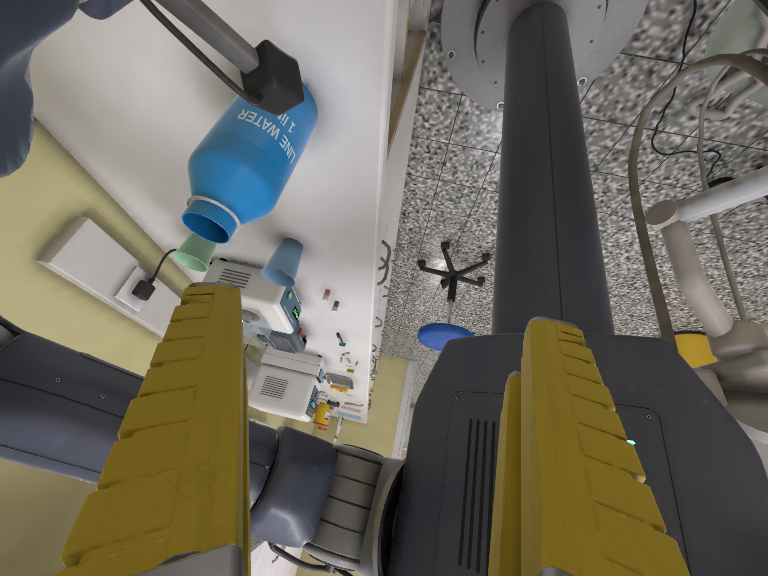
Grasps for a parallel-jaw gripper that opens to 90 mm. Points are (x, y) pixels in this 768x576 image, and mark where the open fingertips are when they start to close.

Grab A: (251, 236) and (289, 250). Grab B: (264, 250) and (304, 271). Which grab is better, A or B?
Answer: B

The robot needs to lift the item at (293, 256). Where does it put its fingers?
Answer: [[267, 252], [303, 265]]

